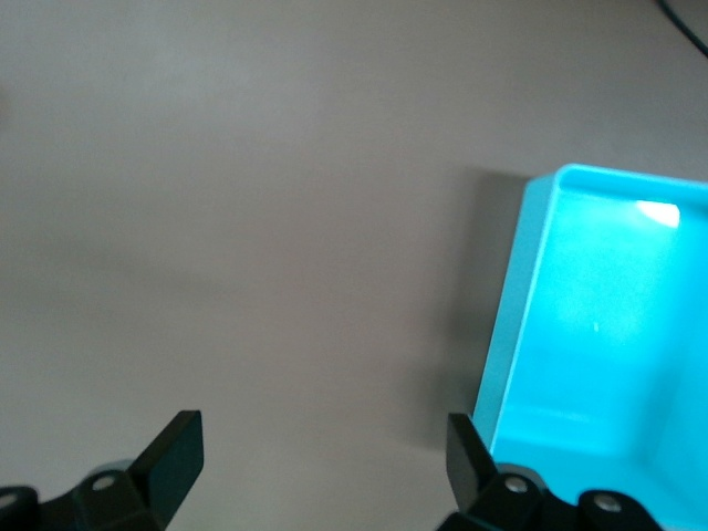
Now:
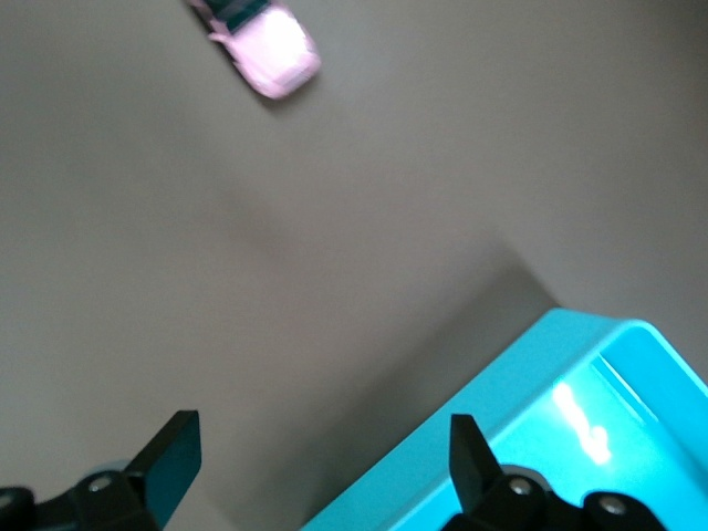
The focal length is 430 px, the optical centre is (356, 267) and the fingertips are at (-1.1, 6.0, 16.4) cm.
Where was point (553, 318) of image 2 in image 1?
[528, 191]
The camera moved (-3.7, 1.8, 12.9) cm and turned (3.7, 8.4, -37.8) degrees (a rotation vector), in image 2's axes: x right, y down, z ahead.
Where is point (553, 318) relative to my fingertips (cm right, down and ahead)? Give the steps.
In image 1: (528, 191)
Lens distortion: small
Corrected for the turn = (528, 191) rotated by (-3.7, -8.4, 37.8) degrees = (463, 316)
Shift in x = 463 - 553 = -90 px
Pixels from centre = 463 - 356 = 107 px
Depth = (focal length * move right - pixels from centre * move ahead) / shift = (430 * (-3.7) - 107 * 12.9) / (-90) = (-1591 - 1380.3) / (-90) = -2971.3 / (-90) = 33.0 cm
Right of the camera = (x - centre x) * depth / focal length = (553 - 356) * 33.0 / 430 = 15.1 cm
Down from the camera = (y - centre y) * depth / focal length = (318 - 267) * 33.0 / 430 = 3.9 cm
Offset = (right, down, depth) - fingertips = (15.1, 3.9, 33.0) - (-1.1, 6.0, 16.4) = (16.2, -2.1, 16.6) cm
If I closed now, would that point be between the fingertips? no
